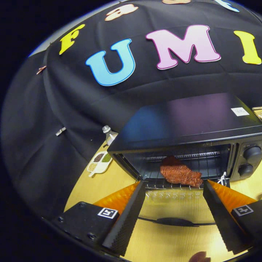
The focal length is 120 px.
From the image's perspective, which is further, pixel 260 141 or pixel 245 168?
pixel 245 168

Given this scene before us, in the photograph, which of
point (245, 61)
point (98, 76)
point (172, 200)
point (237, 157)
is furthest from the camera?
point (98, 76)

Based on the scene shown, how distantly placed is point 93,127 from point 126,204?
34.49 inches

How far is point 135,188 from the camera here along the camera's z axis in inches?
5.03

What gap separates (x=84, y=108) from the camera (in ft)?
2.731

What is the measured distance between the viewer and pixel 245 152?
12.6cm

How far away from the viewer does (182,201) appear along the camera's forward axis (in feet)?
0.774

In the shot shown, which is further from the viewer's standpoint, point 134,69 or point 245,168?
point 134,69

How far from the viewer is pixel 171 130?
218mm

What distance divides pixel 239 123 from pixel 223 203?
0.165m

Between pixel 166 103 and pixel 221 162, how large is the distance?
0.252 m

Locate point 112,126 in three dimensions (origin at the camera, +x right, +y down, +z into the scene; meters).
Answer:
(-0.135, -0.035, 0.875)

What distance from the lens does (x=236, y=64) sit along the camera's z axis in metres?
0.340

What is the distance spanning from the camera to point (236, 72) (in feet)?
1.212

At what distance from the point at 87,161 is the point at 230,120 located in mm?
1097

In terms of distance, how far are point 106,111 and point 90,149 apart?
0.416m

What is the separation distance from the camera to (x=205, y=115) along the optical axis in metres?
0.205

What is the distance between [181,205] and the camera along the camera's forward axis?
0.227 m

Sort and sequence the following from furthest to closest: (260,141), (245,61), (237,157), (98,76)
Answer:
1. (98,76)
2. (245,61)
3. (237,157)
4. (260,141)

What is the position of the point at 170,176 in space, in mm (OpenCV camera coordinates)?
(83, 119, 242)

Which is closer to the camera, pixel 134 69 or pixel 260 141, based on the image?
pixel 260 141

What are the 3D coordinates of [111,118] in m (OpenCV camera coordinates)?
(-0.144, -0.100, 0.837)

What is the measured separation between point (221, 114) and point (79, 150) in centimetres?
104.9
